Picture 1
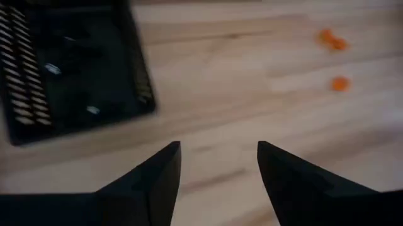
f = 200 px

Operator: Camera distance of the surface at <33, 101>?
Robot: 19 cm
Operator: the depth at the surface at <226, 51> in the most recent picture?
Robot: 27 cm
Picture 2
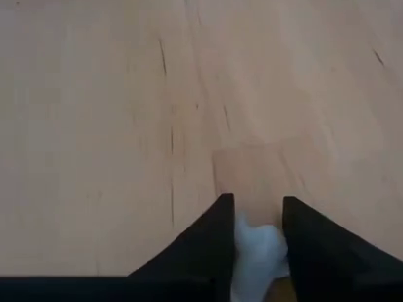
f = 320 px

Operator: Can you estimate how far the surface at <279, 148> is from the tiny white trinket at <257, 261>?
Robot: 4 cm
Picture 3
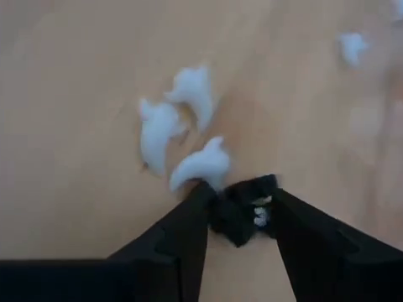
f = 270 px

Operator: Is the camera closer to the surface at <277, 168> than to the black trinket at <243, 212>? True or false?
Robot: False
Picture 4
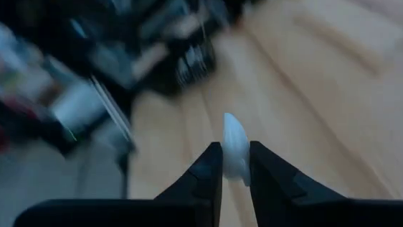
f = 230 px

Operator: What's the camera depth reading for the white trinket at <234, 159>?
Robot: 11 cm
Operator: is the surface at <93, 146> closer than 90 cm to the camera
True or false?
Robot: True
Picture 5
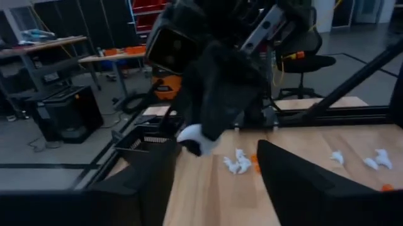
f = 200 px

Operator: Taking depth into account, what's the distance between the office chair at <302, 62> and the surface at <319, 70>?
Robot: 148 cm
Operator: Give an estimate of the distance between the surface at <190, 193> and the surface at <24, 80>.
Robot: 387 cm
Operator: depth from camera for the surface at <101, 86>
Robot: 425 cm
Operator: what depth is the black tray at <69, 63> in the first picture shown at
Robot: 21 cm
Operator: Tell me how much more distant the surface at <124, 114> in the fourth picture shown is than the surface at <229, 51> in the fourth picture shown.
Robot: 14 cm
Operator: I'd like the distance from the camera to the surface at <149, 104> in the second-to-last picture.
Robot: 55 cm
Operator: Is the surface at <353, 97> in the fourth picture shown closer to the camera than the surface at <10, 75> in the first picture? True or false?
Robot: False
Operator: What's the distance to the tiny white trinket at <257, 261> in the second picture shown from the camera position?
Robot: 10 cm
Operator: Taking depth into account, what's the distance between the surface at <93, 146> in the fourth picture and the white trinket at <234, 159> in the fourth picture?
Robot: 59 cm
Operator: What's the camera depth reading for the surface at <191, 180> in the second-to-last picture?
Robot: 7 cm
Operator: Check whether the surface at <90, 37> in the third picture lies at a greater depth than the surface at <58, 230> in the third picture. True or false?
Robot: True
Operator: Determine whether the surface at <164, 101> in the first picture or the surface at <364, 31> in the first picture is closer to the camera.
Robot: The surface at <164, 101> in the first picture
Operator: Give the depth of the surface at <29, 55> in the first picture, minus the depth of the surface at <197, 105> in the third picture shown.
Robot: 5 cm
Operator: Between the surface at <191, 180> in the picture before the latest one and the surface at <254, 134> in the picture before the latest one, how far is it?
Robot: 25 cm
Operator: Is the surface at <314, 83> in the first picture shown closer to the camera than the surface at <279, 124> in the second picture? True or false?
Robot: False
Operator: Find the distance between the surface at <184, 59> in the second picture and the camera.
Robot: 13 cm
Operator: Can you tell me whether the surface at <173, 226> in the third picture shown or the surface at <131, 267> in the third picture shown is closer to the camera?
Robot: The surface at <131, 267> in the third picture shown
